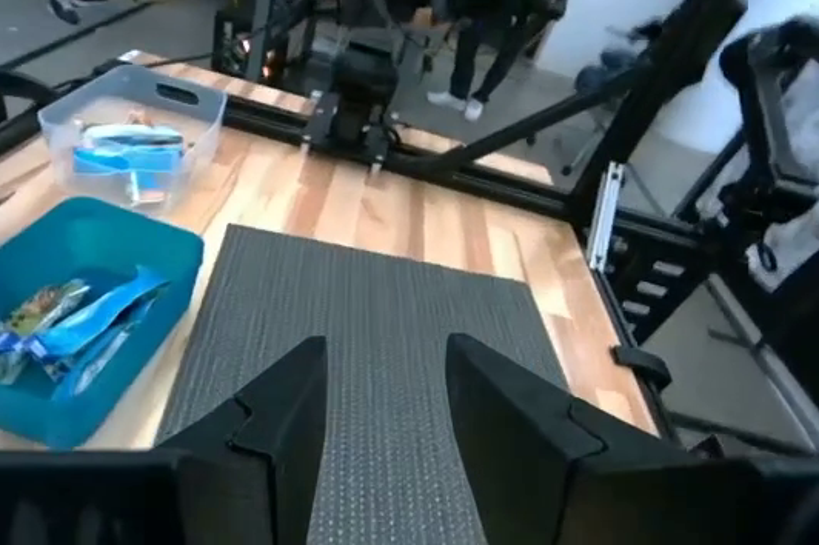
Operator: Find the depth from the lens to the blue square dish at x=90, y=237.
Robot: Approximately 445 millimeters.
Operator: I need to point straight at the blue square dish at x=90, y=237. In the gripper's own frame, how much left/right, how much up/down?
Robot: 241 millimeters left / 67 millimeters down.
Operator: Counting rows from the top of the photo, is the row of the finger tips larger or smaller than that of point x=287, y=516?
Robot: Smaller.
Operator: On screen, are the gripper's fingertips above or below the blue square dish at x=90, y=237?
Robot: Below.
